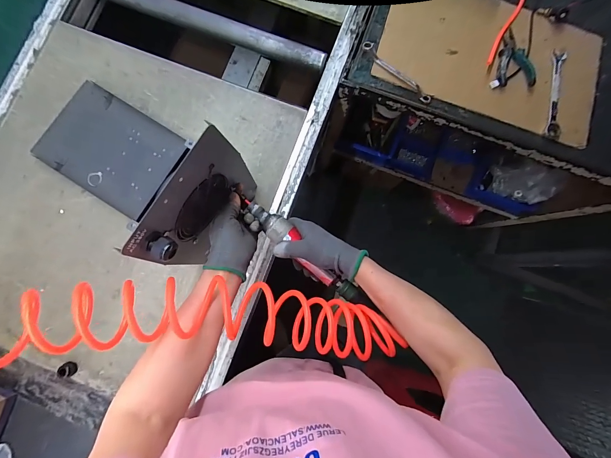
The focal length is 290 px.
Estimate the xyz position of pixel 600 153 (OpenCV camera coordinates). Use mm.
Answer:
(662, -170, 648)

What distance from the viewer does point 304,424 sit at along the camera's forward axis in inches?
9.93

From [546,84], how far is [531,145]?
126 mm

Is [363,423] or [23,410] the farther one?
[23,410]

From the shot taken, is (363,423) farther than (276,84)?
No

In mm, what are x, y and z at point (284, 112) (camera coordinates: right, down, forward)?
(-45, -255, 632)

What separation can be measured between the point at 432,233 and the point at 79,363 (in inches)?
48.31

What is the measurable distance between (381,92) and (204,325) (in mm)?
561

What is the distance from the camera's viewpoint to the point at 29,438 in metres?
0.54

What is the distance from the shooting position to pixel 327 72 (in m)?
0.64

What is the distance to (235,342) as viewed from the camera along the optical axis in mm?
581

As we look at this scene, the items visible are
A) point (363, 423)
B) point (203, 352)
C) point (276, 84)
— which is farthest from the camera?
point (276, 84)

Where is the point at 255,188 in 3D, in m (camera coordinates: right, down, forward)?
(-0.107, -0.085, 0.613)

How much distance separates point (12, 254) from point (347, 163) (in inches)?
43.15

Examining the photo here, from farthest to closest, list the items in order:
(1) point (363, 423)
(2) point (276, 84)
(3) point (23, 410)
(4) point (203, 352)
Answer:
(2) point (276, 84) → (3) point (23, 410) → (4) point (203, 352) → (1) point (363, 423)

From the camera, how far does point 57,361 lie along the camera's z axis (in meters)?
0.56

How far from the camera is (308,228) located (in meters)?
0.45

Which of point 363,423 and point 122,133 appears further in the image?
point 122,133

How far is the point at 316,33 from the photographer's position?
1.21 metres

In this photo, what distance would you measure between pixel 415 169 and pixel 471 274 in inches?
21.37

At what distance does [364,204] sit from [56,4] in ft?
3.77

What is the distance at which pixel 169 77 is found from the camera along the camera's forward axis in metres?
0.63

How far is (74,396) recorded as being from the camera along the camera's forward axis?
21.69 inches
